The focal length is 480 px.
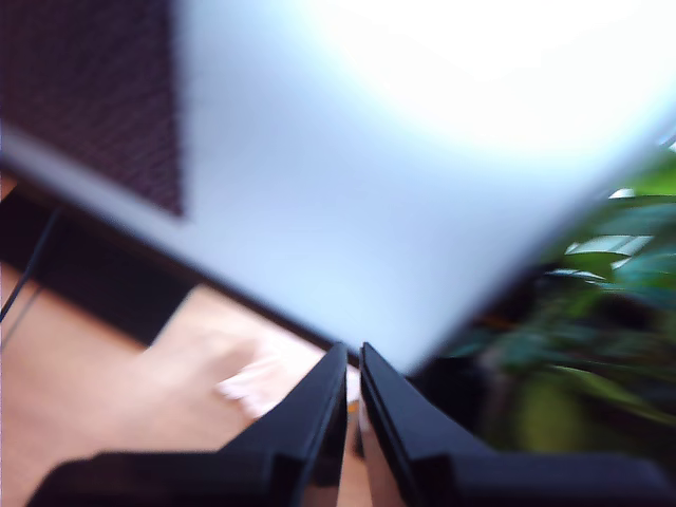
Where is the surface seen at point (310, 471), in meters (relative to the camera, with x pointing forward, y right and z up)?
(0.077, -0.005, -0.035)

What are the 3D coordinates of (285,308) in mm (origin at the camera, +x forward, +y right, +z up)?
(293, -36, -34)

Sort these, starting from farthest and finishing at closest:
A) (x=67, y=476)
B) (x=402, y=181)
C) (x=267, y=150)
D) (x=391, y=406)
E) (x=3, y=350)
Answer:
(x=3, y=350), (x=267, y=150), (x=402, y=181), (x=391, y=406), (x=67, y=476)

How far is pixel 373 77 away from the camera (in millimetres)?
142

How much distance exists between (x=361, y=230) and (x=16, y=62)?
179mm

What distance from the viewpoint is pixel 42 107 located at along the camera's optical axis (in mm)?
242

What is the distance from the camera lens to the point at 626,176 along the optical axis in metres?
0.13

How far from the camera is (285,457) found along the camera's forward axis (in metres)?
0.06

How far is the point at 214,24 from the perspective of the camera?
0.16 meters

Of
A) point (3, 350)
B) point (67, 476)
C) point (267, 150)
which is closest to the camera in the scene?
point (67, 476)

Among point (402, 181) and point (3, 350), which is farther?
point (3, 350)

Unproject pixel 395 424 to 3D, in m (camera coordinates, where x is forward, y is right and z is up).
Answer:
(0.087, 0.009, -0.031)

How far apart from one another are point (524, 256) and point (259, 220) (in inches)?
4.85

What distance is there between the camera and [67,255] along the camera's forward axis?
0.41 m

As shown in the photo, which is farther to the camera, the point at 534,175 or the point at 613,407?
the point at 613,407

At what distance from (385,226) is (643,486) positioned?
146 mm

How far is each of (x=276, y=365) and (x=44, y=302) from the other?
19.5 cm

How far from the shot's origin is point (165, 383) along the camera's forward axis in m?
0.38

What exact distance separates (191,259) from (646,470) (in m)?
0.27

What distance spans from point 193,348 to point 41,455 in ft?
0.41

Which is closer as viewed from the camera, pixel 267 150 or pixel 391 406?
pixel 391 406

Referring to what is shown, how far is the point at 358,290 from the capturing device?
24.4cm

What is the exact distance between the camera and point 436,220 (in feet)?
0.58
